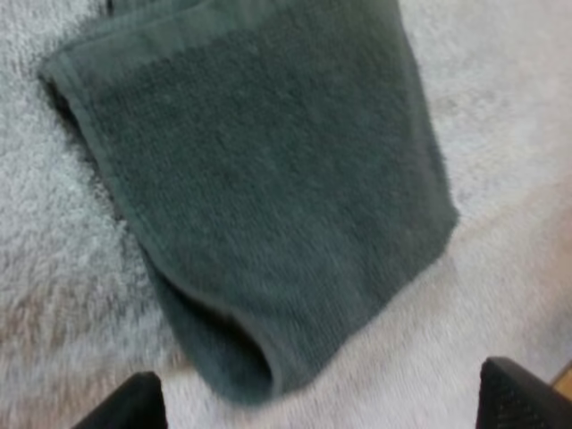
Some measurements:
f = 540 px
- Given point 414,94 and the folded towel at pixel 268,179, return the one farther from the camera.
= point 414,94
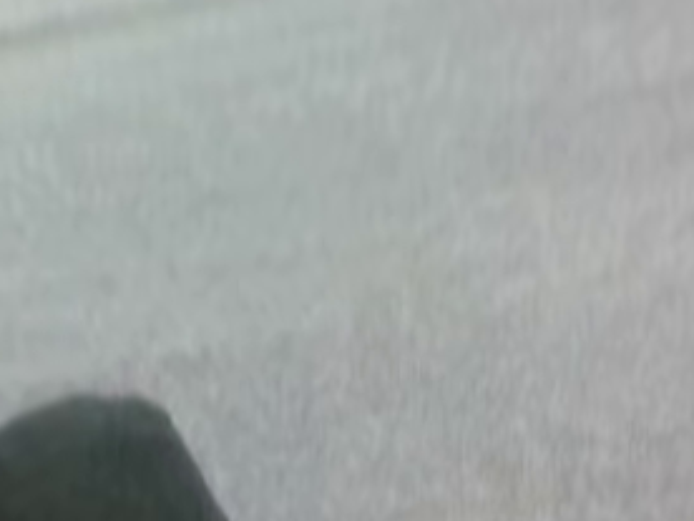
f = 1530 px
- Given point 423,36 and point 443,290, return the one farther from the camera.
= point 423,36
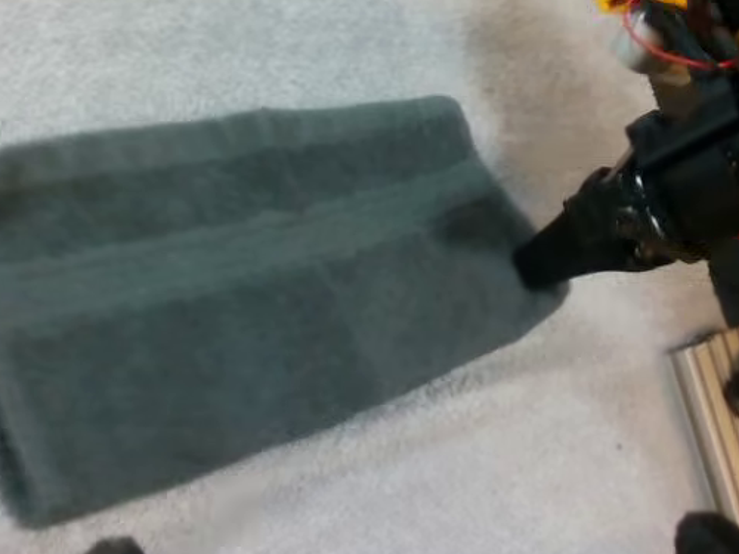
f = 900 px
- Given the folded towel at pixel 207,293 and point 436,65, return the one farther from the camera.
= point 436,65
